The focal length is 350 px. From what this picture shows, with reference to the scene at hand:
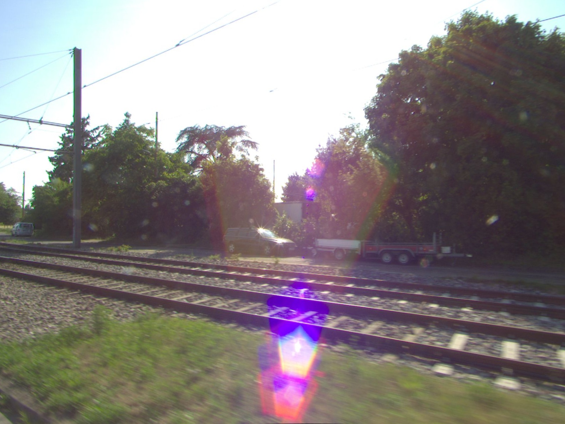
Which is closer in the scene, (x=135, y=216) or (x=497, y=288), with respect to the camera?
(x=497, y=288)

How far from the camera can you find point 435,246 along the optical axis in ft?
44.3

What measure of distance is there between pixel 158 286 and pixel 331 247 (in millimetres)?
8959

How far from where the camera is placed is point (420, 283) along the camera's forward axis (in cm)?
970

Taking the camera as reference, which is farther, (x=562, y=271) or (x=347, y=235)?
(x=347, y=235)

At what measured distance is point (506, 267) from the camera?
1354 cm

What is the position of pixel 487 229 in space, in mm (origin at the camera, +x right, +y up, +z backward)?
(8726, -724, -14244)

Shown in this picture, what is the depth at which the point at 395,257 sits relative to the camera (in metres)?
14.8

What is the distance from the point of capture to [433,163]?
53.3 ft

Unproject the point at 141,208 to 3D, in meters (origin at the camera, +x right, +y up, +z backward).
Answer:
(-11.91, 0.26, -30.04)

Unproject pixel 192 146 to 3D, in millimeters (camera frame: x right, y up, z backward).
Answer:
(-11325, 8015, -45097)

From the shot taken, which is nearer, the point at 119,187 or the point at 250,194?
the point at 250,194

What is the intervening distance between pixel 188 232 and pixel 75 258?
1564 cm

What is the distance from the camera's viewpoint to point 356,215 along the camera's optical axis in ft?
63.4

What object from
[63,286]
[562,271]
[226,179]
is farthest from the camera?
[226,179]

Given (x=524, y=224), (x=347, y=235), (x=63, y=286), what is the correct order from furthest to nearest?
(x=347, y=235) > (x=524, y=224) > (x=63, y=286)

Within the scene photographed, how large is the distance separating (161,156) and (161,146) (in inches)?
200

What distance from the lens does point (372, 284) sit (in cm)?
962

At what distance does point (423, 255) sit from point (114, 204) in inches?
999

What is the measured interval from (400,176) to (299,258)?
6052 millimetres

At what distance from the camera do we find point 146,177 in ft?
98.4

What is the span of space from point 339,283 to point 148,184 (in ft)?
78.0

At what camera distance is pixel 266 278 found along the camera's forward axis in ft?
32.5
